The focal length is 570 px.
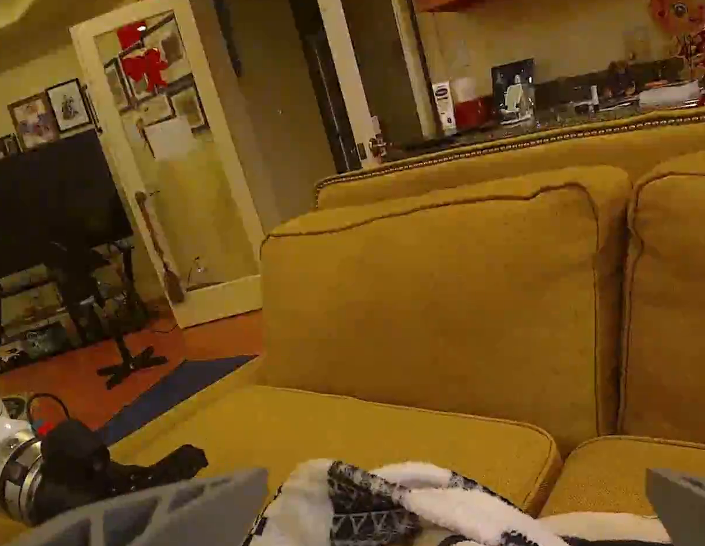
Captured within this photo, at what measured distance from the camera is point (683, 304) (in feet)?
1.730

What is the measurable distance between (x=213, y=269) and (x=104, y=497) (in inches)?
148.09

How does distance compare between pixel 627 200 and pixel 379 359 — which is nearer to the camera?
pixel 627 200

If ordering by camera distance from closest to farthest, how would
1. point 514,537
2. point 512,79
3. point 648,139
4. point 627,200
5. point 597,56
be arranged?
point 514,537 → point 627,200 → point 648,139 → point 597,56 → point 512,79

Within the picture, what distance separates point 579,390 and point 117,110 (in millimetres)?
3842

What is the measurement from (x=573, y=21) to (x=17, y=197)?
4.018 meters

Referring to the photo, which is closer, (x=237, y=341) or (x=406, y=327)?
(x=406, y=327)

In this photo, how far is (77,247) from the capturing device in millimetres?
4222

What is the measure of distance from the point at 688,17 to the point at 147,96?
3.225m

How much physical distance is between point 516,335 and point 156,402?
253.2 centimetres

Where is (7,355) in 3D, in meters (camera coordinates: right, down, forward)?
(-2.656, 0.600, 4.399)

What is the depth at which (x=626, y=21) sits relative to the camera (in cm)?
191.1

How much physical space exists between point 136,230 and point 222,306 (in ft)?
3.262

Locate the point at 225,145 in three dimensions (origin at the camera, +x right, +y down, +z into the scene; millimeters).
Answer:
(-793, -795, 3672)

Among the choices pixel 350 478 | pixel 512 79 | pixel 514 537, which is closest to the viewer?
pixel 514 537

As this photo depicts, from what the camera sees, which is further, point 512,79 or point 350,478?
point 512,79

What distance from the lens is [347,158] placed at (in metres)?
4.111

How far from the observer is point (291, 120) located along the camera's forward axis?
4.033 m

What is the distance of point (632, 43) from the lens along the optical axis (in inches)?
75.85

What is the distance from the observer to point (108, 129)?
382.3cm

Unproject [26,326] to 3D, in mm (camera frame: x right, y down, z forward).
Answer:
(-2610, 404, 4626)

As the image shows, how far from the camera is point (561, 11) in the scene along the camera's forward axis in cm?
206.4

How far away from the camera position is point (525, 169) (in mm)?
871
